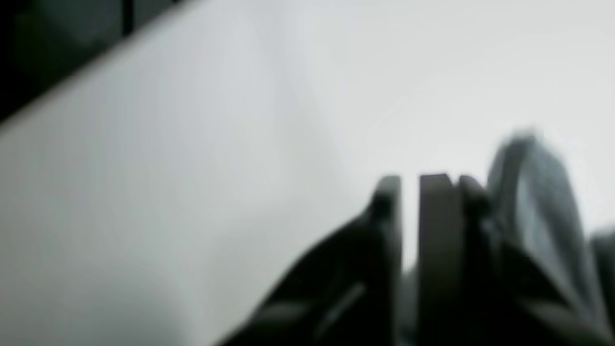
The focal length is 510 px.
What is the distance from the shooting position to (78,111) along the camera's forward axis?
0.782 ft

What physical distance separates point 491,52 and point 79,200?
8.34 inches

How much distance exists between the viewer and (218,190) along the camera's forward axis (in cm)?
23.0

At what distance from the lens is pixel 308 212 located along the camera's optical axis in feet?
0.75

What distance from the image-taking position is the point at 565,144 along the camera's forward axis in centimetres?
26.1

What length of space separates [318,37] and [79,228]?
13.8 centimetres

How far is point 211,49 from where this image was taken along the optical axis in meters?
0.26

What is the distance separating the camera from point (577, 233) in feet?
0.78

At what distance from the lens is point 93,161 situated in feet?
0.75

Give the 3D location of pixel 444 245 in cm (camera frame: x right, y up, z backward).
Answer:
(2.6, -1.4, -9.6)

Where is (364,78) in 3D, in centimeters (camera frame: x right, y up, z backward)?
(2.9, 4.6, -26.3)

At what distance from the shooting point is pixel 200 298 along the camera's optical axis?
210mm

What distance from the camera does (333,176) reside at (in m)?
0.24

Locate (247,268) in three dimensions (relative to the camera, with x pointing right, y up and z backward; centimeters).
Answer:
(-2.4, -4.0, -21.6)

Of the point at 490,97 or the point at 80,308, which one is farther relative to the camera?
the point at 490,97

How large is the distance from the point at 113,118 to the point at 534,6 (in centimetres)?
23.4

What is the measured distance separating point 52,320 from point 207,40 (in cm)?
13.7

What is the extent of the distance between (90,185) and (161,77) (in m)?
0.06

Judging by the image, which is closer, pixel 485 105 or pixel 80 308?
pixel 80 308
